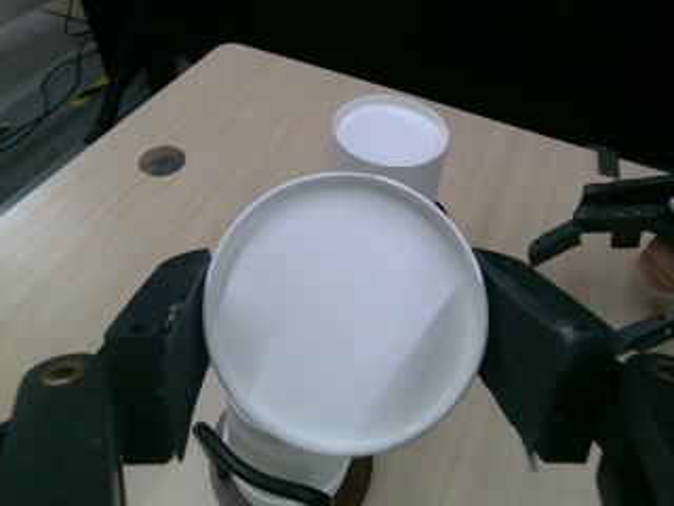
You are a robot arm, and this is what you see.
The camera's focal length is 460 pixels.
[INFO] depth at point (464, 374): 0.09 metres
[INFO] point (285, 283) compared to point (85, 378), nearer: point (85, 378)
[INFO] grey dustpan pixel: no grey dustpan in this image
